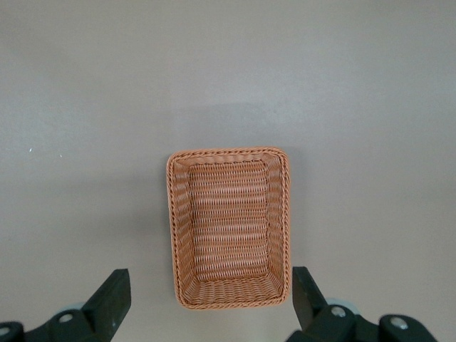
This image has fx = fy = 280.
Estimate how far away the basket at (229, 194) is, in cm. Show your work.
Actual size ≈ 33.3 cm
Opposite edges: (226, 149), (234, 307)
Size in pixels = √((234 - 226)² + (307 - 149)²) = 158 px
Depth = focal length · actual size / size in pixels = 280 · 33.3 / 158 = 59.0 cm
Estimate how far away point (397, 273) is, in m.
0.644
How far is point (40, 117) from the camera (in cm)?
58.7
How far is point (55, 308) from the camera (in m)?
0.643
